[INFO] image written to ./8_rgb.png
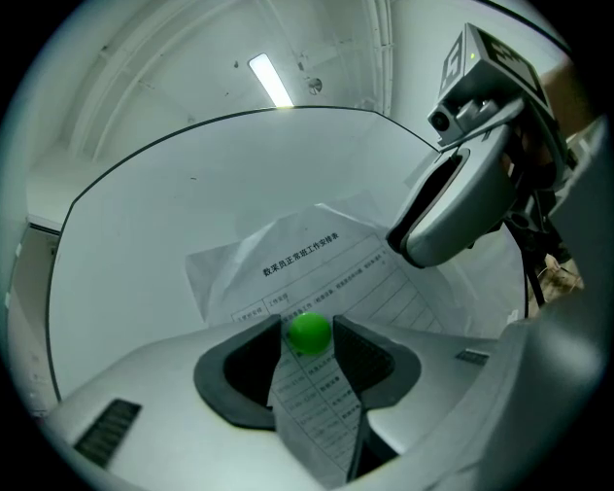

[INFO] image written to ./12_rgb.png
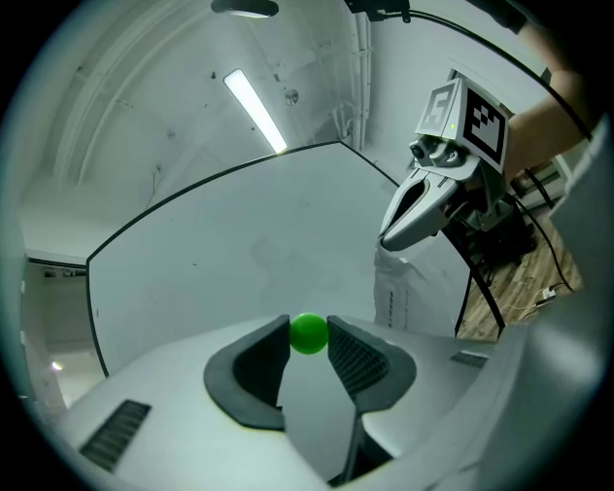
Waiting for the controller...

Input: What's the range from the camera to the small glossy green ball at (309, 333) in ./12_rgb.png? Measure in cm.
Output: 9.7 centimeters
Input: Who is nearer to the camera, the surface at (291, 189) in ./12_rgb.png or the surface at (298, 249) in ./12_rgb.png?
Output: the surface at (298, 249) in ./12_rgb.png
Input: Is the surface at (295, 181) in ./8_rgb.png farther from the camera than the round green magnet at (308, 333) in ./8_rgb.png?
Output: yes
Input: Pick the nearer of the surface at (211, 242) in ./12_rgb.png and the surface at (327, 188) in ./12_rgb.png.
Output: the surface at (211, 242) in ./12_rgb.png
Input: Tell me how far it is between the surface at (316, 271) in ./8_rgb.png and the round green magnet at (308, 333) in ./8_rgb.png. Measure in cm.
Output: 4.9 centimeters
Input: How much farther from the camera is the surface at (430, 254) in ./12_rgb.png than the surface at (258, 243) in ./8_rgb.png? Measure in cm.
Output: 27.8 centimeters
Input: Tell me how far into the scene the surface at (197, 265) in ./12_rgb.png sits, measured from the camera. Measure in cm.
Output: 27.9 centimeters
